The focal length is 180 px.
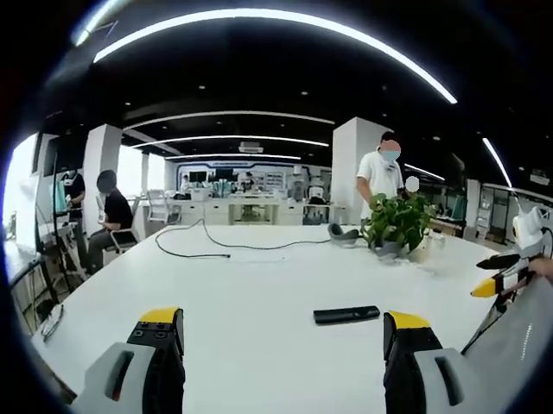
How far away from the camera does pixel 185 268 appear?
50.6 centimetres

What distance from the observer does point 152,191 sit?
220.6 cm

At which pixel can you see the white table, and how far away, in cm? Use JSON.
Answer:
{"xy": [258, 293], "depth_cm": 42.5}

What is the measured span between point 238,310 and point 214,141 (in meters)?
5.31

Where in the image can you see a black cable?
[197,256]

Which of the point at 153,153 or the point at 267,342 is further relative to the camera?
the point at 153,153

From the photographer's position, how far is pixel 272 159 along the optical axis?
206.22 inches

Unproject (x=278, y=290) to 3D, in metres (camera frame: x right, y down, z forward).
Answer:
(-0.020, 0.174, 0.448)

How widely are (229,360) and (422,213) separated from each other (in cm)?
86.8

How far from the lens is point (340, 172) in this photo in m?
3.51

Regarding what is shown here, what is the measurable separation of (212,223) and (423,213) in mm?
2592

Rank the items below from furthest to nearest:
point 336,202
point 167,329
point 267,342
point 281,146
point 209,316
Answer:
point 281,146
point 336,202
point 209,316
point 267,342
point 167,329

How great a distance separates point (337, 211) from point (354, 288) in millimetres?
3016

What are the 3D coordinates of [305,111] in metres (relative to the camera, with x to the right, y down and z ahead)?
(0.367, -2.170, 3.072)

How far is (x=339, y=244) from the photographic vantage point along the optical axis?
86.1 cm

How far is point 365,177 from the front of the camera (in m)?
1.55

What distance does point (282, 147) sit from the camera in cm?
528.1

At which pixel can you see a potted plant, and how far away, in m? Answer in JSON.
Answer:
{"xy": [397, 226], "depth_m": 0.682}

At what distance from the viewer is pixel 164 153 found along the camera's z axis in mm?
4691
